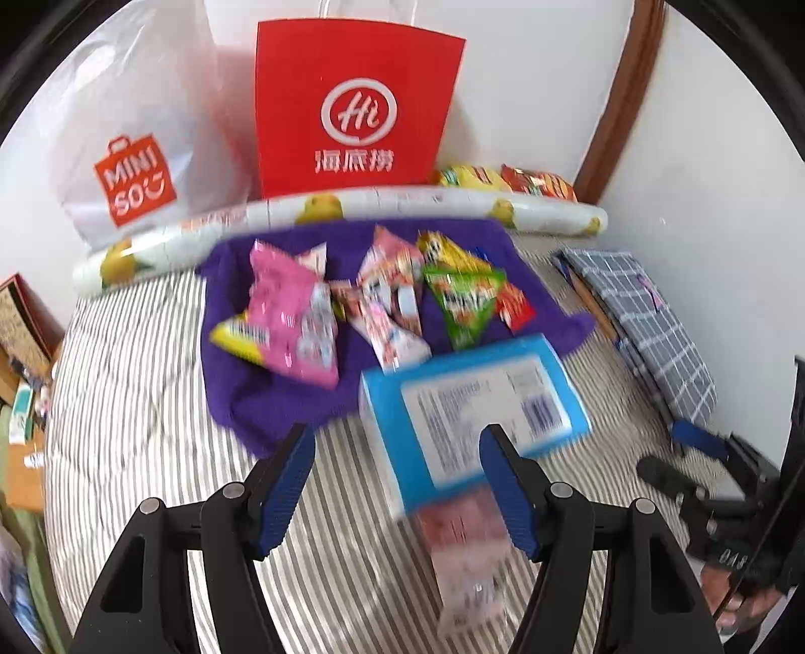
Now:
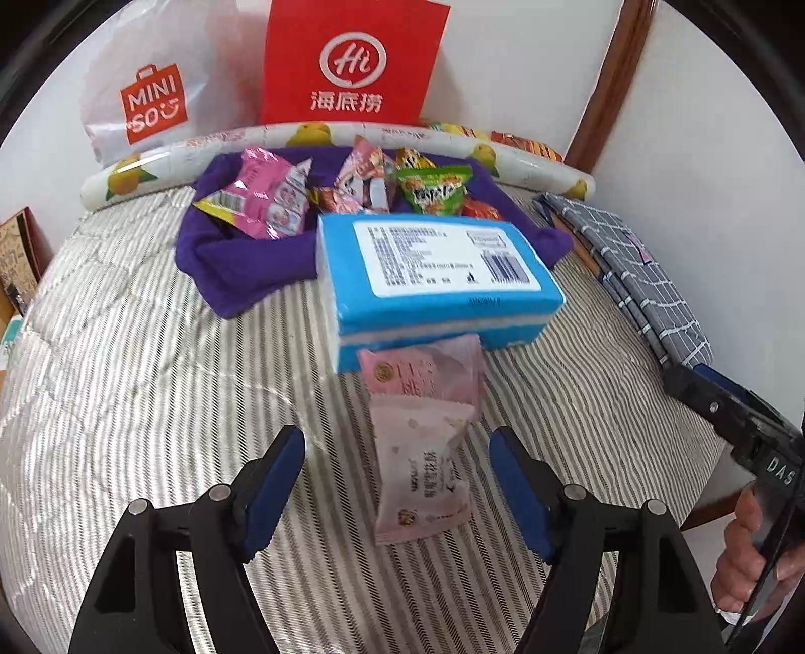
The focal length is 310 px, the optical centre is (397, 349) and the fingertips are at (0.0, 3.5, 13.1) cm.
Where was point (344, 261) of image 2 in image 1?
[400, 447]
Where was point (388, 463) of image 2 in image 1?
[448, 596]
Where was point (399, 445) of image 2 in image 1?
[455, 583]
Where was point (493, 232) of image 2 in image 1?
[531, 365]
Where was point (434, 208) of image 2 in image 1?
[468, 319]
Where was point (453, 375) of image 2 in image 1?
[493, 514]
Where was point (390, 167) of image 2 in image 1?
[417, 268]
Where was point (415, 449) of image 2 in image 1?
[467, 585]
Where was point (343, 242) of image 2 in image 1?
[395, 420]
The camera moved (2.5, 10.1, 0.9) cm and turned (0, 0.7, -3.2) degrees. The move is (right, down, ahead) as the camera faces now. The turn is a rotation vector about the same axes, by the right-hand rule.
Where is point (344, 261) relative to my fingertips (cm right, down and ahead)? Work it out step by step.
Match in image 1: (400, 447)
Lens distortion: small
Corrected for the turn = (400, 447) rotated by (0, -0.7, 3.2) degrees = (391, 447)
Shift in y = 447 - 261 = 186 px
Pixels from centre = 447 - 349 = 98 px
Depth = (focal length * move down - pixels from centre * move ahead) / shift = (310 * 10.1 - 98 * 0.9) / 186 = (3131 - 88.2) / 186 = 3042.8 / 186 = 16.4 cm
Right of the camera: about -2.9 cm
Down from the camera: about -4.8 cm
From the fingertips = (right, down, depth) - fingertips = (-2.9, -4.8, 16.4) - (0.0, 3.5, 13.1) = (-2.9, -8.3, 3.3) cm
Would closing now pinch that exact spot? no
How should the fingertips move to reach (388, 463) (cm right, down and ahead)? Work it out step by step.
Match in image 1: (448, 596)
Lens distortion: too large to triangulate
Depth: about 13.6 cm
Right of the camera: about -0.4 cm
Down from the camera: about 5.3 cm
From the fingertips = (right, down, depth) - fingertips = (-0.4, 5.3, 13.6) - (0.0, 3.5, 13.1) = (-0.4, 1.8, 0.5) cm
Would closing now pinch that exact spot? no
